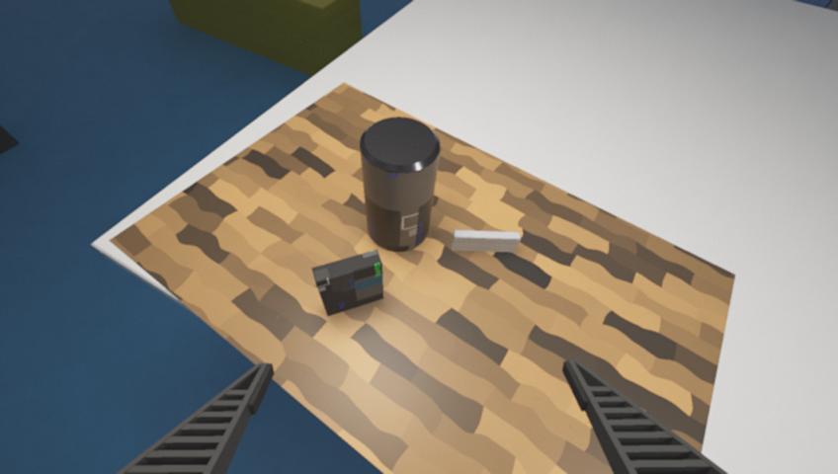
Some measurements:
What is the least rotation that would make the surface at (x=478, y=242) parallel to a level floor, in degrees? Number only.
88

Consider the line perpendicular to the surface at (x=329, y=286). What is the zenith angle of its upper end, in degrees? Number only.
90

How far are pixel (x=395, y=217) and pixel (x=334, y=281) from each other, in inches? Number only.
3.1

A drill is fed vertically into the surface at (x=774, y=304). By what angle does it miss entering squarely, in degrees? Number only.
0

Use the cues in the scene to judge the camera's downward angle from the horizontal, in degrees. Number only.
55

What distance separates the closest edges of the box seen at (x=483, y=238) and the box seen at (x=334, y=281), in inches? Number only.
3.3

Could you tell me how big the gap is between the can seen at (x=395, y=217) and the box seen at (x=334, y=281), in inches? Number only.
1.5

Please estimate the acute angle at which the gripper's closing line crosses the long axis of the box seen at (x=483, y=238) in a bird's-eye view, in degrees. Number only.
0

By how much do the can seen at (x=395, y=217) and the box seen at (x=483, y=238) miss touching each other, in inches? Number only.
1.0

